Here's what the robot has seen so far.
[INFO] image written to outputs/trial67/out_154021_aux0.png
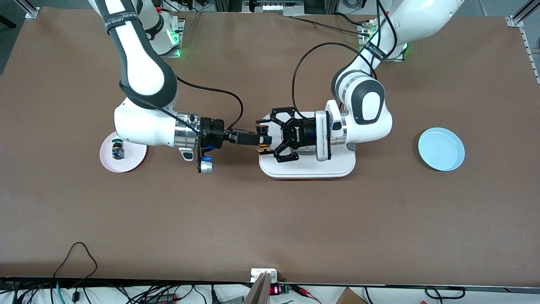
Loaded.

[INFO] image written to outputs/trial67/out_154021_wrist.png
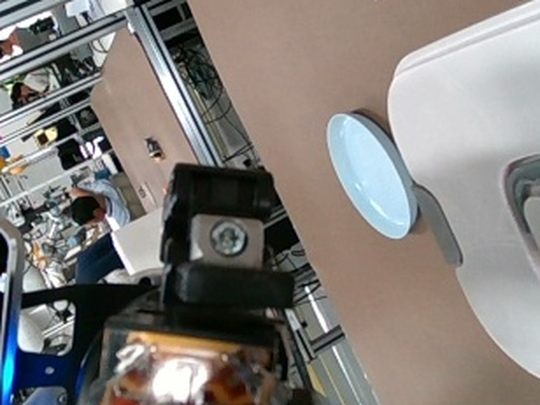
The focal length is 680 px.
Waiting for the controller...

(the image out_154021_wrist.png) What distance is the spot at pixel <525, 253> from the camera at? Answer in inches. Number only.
16.1
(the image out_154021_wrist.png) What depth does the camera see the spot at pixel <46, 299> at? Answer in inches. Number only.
10.5
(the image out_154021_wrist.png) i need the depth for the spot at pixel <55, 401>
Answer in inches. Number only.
9.7
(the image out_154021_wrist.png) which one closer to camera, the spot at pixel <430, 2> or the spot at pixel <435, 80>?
spot at pixel <435, 80>
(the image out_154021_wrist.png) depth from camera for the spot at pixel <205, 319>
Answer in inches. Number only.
5.5
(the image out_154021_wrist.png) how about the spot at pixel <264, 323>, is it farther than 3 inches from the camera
Yes.
